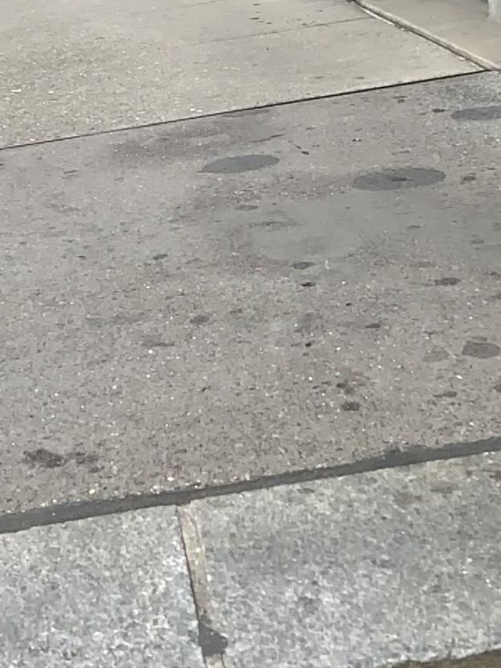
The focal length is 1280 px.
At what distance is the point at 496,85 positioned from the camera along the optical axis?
366cm

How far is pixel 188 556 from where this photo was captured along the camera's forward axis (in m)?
1.37

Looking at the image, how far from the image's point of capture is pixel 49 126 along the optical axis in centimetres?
382

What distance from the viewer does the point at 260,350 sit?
190cm

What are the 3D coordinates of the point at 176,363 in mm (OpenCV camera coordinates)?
(-109, 42, 1892)

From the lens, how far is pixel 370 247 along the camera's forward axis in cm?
231

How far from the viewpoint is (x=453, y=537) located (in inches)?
53.3

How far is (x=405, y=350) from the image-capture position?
6.03 ft

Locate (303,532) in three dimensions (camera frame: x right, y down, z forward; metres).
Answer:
(0.06, 0.21, 1.39)

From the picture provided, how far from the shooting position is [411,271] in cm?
216

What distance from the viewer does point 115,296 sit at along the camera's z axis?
2215 millimetres
